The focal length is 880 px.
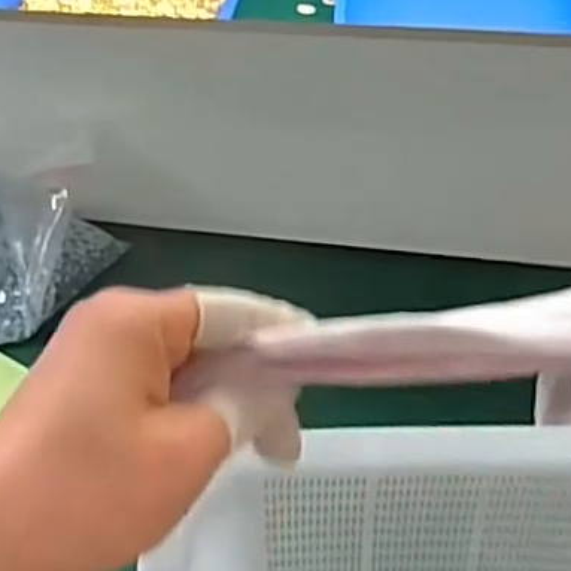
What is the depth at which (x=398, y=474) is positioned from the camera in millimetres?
514

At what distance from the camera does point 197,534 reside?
47.2cm

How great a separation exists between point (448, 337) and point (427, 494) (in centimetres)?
26.0

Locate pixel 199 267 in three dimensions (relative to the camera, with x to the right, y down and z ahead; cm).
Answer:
(-8.6, -1.9, 86.1)

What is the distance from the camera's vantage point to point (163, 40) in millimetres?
778

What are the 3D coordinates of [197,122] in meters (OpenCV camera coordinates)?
(-0.083, -0.154, 0.817)

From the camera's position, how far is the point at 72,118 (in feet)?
2.441

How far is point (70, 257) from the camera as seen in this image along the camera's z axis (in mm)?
762

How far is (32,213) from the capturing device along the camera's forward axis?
713mm

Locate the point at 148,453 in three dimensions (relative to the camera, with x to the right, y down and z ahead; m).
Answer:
(-0.039, 0.046, 0.250)

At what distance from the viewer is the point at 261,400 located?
11.05 inches

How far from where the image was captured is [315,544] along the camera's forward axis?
54.9cm

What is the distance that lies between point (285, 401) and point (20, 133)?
52.1cm

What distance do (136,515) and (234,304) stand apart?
69mm

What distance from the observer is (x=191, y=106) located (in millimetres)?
809
